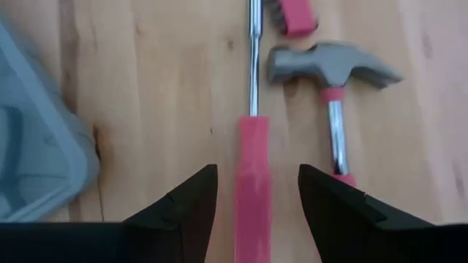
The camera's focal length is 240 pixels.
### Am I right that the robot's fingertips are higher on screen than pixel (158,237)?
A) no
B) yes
B

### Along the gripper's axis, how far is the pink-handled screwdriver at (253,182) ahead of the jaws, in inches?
0.6 inches

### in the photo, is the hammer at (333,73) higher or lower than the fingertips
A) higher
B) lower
A

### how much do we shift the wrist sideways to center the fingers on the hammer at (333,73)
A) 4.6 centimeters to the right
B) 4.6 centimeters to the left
A

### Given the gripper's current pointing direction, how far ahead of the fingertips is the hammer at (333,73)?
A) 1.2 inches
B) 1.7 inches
B

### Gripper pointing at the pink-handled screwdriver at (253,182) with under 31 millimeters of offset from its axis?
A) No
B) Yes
B

